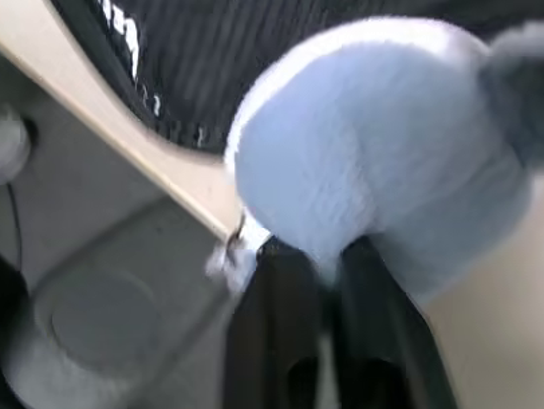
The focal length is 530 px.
please estimate depth for the spot at pixel [117, 27]
(Unit: centimeters) approximately 20.1 centimeters
please estimate depth for the spot at pixel [249, 75]
(Unit: centimeters) approximately 20.1 centimeters
please estimate depth for the spot at pixel [196, 111]
(Unit: centimeters) approximately 20.5 centimeters
please estimate depth for the spot at pixel [134, 105]
(Unit: centimeters) approximately 20.7 centimeters
please estimate depth for the spot at pixel [189, 28]
(Unit: centimeters) approximately 19.8 centimeters
please estimate depth for the spot at pixel [149, 39]
(Unit: centimeters) approximately 20.0 centimeters
Between the spot at pixel [249, 75] and the spot at pixel [117, 27], what's the distance (centimeters)? approximately 5.3 centimeters
